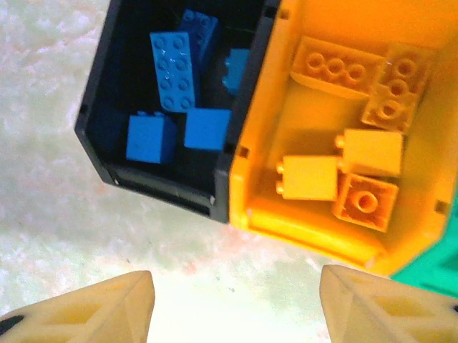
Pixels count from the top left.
Which half of the picture (left or right) would you mask so that the part of the green bin located at [429, 274] stays visible? left
To slip past the black bin located at [108, 153] without contact, should the gripper travel along the left or right part of the frame? right
Suppose two grippers wait at opposite side edges of the image. Which one, left or right, has the longer reach to the green bin located at [429, 274]? left
